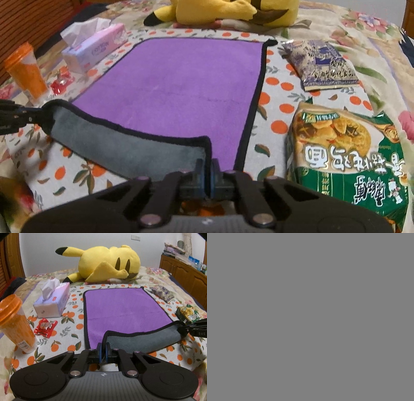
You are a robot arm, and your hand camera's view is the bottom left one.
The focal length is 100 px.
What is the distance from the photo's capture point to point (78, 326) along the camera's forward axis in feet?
0.842

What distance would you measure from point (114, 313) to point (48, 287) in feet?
0.704

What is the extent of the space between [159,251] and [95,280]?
1756 mm

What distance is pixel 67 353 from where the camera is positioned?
0.088 m

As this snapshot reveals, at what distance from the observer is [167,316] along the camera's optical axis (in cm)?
29.9

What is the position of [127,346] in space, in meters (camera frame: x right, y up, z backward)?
(0.046, -0.048, -0.186)

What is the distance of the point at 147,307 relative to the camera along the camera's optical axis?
12.87 inches

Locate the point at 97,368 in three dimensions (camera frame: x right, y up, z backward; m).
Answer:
(-0.013, -0.091, -0.177)

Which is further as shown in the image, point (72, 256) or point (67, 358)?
point (72, 256)

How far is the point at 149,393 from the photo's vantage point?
0.126 feet

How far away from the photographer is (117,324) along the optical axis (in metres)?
0.262

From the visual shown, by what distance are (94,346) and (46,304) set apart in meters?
0.185

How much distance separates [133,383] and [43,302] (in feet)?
0.955

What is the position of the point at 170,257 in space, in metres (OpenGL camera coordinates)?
(1.154, 1.132, -1.078)

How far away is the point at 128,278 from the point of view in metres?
0.526

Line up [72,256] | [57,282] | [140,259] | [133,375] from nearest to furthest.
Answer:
[133,375] < [57,282] < [72,256] < [140,259]

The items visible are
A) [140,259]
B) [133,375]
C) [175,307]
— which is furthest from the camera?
[140,259]

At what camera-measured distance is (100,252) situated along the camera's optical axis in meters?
0.432

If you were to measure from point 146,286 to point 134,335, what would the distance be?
391 mm

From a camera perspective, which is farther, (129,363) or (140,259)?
(140,259)

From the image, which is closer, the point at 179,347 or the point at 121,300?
the point at 179,347

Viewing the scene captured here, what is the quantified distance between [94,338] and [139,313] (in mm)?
170

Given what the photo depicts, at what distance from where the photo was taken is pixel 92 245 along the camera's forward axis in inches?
44.22
